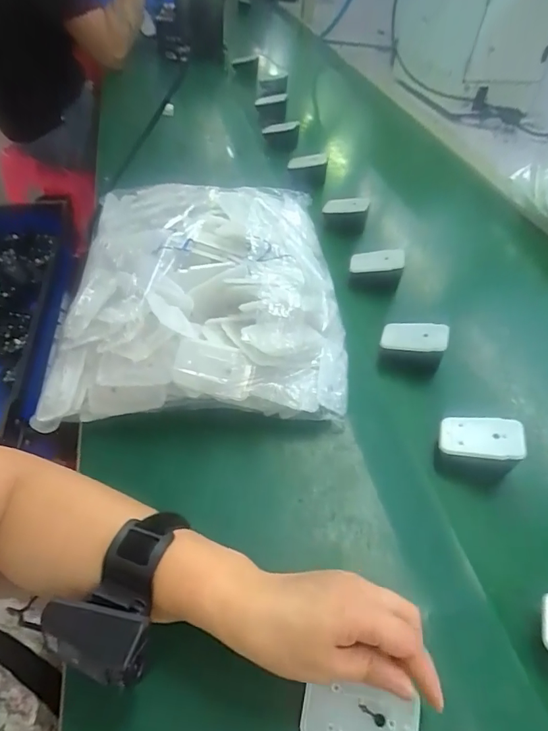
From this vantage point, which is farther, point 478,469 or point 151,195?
point 151,195

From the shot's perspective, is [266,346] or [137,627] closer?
[137,627]

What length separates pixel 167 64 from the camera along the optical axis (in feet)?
3.287

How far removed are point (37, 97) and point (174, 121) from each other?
27.6 centimetres

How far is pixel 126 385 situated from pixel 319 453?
0.595 feet

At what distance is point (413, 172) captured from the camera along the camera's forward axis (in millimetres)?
1168

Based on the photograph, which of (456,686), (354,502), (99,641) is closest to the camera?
(99,641)

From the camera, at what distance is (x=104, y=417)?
397mm

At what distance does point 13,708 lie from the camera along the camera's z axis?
1.150ft

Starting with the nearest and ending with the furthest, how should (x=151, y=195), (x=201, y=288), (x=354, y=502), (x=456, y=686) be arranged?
(x=456, y=686) → (x=354, y=502) → (x=201, y=288) → (x=151, y=195)

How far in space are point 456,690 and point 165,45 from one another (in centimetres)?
119.3

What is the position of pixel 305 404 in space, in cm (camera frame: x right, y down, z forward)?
(2.9, 3.5, 40.6)

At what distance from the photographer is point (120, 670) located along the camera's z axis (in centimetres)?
23.7

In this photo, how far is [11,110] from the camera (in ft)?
3.046

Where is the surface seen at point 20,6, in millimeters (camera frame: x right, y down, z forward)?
(-515, -731, 906)

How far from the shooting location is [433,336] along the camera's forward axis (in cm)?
46.8

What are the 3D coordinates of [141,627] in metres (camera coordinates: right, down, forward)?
(-0.075, 0.149, 0.253)

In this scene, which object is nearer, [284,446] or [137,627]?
[137,627]

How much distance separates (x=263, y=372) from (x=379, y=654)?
22.5cm

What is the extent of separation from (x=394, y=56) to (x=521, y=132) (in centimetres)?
42.3

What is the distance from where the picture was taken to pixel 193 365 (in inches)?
15.08

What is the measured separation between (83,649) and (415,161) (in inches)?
46.92

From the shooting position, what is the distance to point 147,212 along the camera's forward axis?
0.467m
